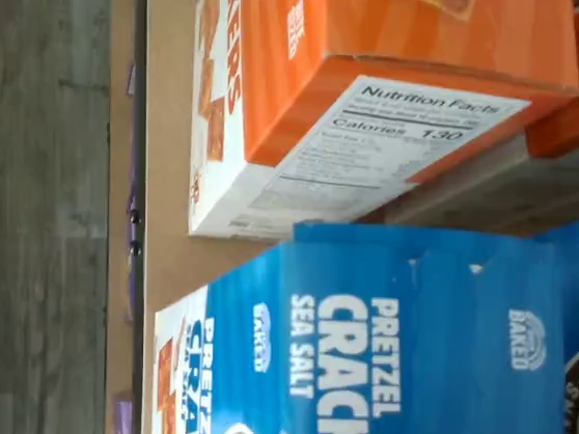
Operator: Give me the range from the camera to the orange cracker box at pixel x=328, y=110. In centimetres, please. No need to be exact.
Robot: 18 cm.
